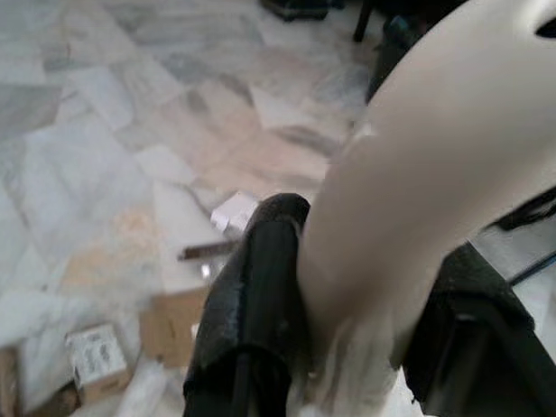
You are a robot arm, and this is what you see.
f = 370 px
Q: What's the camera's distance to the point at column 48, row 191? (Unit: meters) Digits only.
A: 0.90
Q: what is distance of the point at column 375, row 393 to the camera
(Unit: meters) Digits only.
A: 0.07
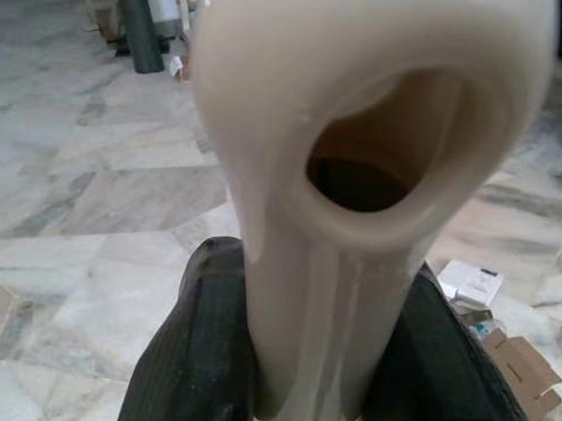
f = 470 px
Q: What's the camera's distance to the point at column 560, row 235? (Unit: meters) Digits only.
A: 1.15
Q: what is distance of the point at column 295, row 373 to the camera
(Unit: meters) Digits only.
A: 0.07
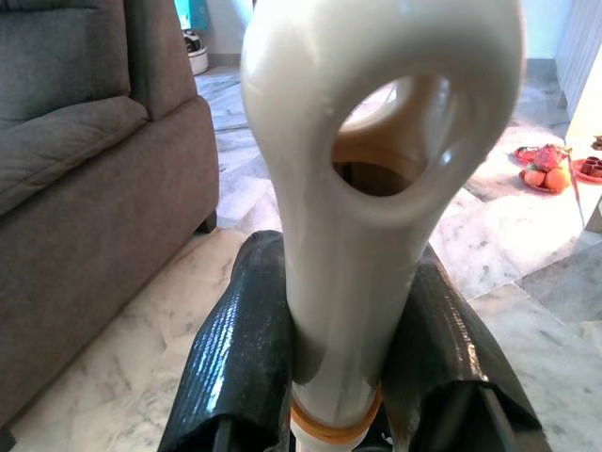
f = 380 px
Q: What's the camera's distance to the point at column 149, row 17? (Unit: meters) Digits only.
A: 0.87
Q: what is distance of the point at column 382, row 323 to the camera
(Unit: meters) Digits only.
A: 0.06
